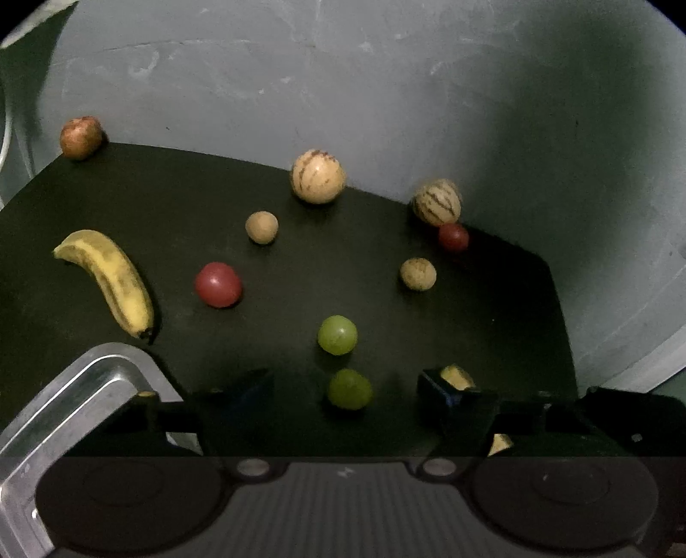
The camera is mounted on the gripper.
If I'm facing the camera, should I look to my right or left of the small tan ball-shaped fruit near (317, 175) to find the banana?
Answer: Right
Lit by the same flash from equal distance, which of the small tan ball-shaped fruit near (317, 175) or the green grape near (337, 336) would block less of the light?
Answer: The green grape
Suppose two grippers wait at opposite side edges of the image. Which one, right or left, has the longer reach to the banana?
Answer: Right
